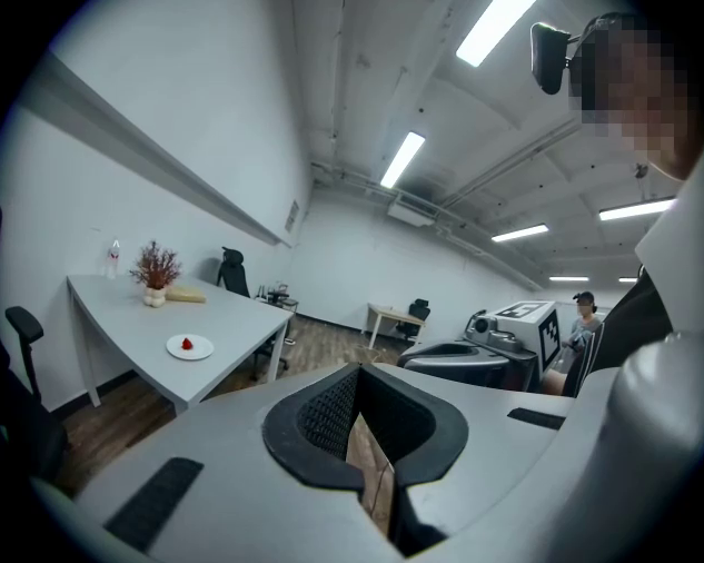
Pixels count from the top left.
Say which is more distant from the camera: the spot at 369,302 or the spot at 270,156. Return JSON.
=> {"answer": "spot at 369,302"}
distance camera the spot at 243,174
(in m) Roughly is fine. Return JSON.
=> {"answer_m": 1.2}
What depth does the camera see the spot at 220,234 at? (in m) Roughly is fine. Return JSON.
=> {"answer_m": 1.4}
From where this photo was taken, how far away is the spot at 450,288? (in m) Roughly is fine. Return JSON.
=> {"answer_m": 4.1}
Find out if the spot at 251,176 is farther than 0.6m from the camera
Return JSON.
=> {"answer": true}
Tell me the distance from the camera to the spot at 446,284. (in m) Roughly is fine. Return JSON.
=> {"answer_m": 4.0}
